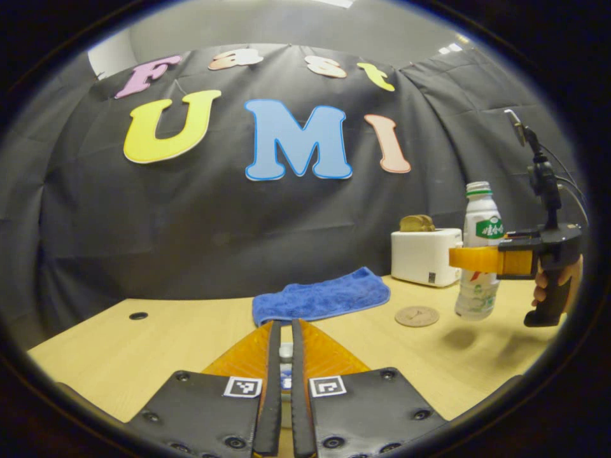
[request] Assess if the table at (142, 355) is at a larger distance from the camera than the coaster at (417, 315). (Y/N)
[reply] N
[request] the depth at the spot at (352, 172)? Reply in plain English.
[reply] The spot at (352, 172) appears at a camera distance of 67.2 cm.
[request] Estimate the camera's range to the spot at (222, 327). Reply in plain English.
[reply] The depth of the spot at (222, 327) is 37.8 cm.
